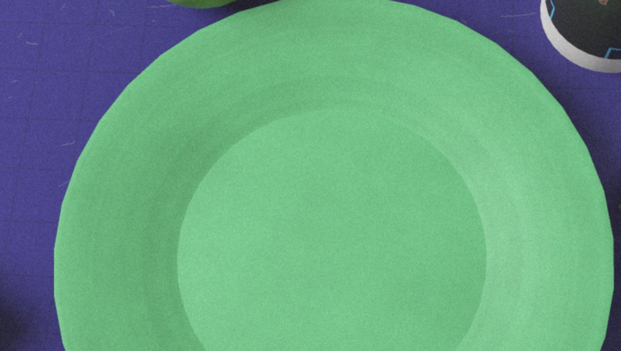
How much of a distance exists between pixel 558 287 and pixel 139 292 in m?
0.188

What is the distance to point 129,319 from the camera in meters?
0.428

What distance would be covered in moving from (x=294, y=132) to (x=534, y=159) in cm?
11.4

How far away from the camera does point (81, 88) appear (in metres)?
0.479

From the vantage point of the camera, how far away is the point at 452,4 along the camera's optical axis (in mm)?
477

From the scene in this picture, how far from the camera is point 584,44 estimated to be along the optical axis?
441 millimetres

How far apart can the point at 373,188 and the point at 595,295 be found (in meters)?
0.111

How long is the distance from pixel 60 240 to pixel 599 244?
0.241 m

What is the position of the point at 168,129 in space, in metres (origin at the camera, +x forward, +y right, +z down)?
(0.454, -0.068, -0.022)

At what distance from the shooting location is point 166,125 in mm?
454

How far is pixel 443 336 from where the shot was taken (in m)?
0.422

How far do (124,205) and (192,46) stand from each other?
0.084m

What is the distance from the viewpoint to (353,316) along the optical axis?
42.8 centimetres

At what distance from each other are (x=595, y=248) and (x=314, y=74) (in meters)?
0.154

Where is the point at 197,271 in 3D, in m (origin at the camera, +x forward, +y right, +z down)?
(0.440, -0.053, 0.045)

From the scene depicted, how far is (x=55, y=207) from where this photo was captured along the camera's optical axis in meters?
0.460

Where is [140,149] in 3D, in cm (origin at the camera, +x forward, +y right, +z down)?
(45.0, -8.1, -1.2)

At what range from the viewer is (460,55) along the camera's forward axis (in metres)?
0.448
